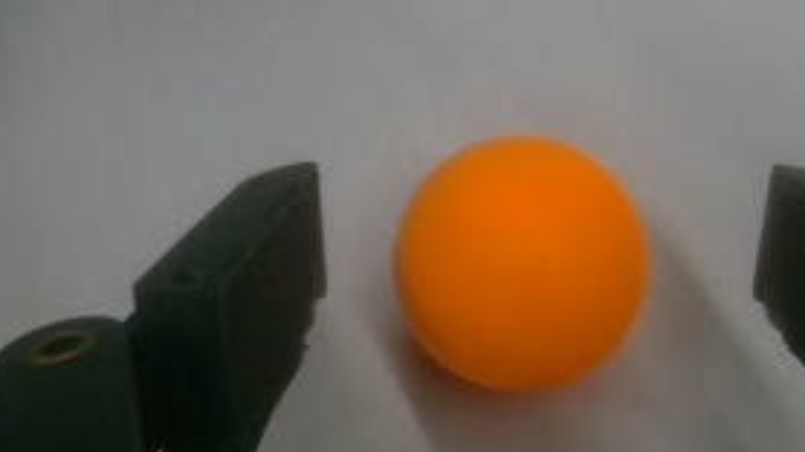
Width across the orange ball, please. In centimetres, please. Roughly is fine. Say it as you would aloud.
four centimetres
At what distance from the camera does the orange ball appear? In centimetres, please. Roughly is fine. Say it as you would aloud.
nine centimetres
